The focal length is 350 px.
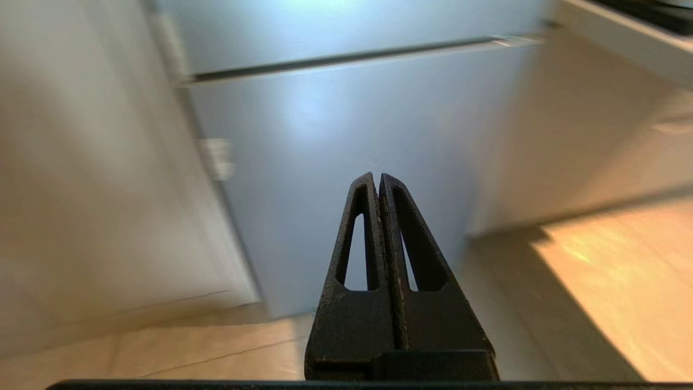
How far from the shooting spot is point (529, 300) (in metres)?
1.13

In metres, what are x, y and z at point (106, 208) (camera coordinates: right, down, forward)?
(-0.528, 0.032, 0.762)

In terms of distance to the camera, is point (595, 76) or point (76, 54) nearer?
point (76, 54)

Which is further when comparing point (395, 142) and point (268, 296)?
point (268, 296)

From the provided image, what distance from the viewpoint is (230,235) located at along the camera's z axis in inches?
35.92

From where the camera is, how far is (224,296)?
1.11 m

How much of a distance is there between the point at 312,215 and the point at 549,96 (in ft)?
2.00

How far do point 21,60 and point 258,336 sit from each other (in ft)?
2.85

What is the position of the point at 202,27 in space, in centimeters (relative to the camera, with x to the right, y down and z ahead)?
(-20.2, -23.2, 48.6)

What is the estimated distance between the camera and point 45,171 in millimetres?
669

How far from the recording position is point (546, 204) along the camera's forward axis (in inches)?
45.31

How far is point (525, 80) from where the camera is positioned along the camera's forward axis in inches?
26.84

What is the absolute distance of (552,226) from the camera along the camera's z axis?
1.32 meters

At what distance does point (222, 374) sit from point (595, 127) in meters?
1.23

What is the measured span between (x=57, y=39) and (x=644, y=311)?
1604 mm

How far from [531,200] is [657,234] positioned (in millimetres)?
601

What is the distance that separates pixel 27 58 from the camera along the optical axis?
0.54m

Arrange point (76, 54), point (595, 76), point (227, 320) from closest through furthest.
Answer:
point (76, 54) → point (595, 76) → point (227, 320)

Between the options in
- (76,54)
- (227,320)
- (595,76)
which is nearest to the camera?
(76,54)

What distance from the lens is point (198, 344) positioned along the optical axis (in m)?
1.07

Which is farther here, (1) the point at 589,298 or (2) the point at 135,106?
(1) the point at 589,298

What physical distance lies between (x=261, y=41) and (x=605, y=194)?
1.26 metres

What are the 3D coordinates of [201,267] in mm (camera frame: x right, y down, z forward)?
(-407, 203, 976)
